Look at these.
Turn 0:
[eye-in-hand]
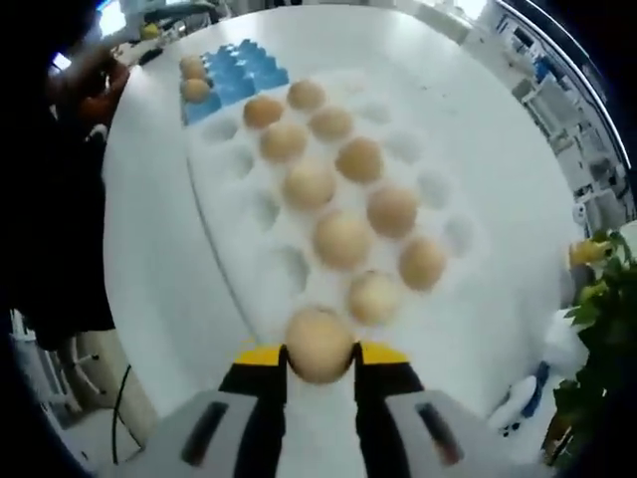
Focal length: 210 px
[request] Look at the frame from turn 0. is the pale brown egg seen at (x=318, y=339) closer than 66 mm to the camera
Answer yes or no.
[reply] no
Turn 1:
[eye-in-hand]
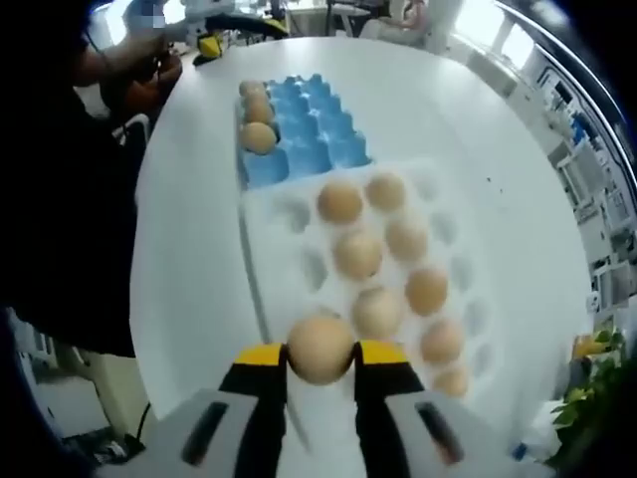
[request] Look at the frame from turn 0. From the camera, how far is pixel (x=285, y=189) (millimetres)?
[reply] ~164 mm
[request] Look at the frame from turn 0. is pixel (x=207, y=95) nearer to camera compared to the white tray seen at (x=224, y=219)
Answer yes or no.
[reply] no
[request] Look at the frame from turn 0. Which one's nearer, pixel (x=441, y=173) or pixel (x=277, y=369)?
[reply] pixel (x=277, y=369)
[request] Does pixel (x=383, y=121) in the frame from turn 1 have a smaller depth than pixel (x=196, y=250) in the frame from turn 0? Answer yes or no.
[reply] no
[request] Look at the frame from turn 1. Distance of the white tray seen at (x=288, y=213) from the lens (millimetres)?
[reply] ~192 mm
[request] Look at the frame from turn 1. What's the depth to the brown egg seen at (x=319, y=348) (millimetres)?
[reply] ~96 mm
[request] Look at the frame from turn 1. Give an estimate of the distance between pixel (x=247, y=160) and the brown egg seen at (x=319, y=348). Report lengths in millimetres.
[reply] ~203 mm
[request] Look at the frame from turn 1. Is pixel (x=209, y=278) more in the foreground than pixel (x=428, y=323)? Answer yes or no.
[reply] no
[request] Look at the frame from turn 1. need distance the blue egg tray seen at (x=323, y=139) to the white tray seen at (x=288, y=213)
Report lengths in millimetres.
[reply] ~101 mm
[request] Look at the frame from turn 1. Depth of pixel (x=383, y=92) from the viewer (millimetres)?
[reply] ~321 mm
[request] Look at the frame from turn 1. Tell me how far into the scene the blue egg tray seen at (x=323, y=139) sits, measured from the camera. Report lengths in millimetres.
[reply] ~218 mm
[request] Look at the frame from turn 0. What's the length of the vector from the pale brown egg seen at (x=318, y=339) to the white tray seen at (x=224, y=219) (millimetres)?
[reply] ~122 mm
